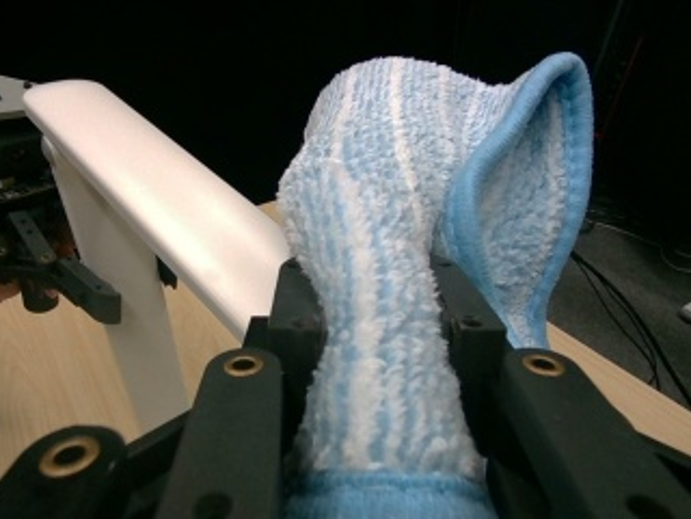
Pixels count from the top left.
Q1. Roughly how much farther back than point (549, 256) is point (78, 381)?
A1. Depth difference is 31.5 cm.

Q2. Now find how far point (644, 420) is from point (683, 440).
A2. The distance is about 3.2 cm.

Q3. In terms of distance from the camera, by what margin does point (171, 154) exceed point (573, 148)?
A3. By about 4.2 cm.

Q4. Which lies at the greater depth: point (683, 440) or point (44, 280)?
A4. Point (683, 440) lies farther out.

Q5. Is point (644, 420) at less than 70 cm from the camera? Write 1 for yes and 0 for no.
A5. 1

